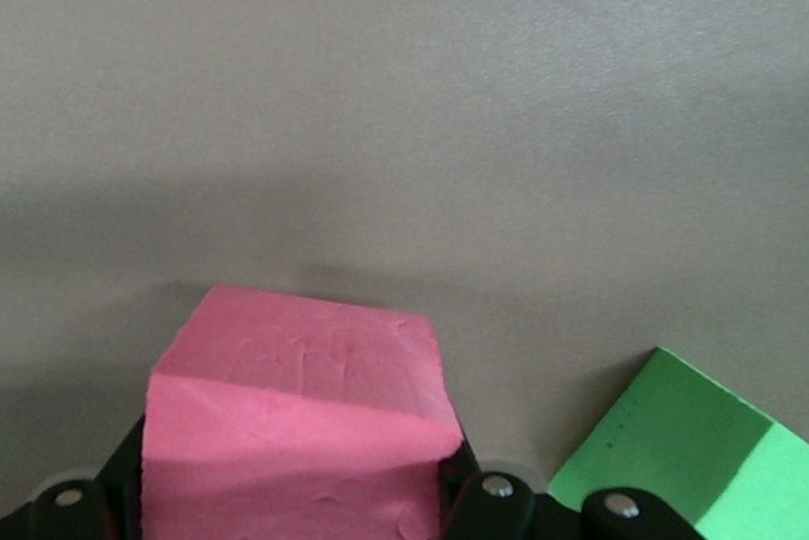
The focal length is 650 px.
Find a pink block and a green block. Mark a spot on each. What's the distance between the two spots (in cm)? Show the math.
Pink block: at (299, 429), depth ≈ 12.1 cm
Green block: at (771, 503), depth ≈ 16.2 cm
Offset across the image ≈ 12.1 cm
Depth offset = 16.2 - 12.1 = 4.1 cm
Total distance = √(offset across the image² + depth offset²) = √(12.1² + 4.1²) = 12.8 cm
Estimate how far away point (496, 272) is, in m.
0.216
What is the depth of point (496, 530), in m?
0.101
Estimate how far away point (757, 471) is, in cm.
16.2
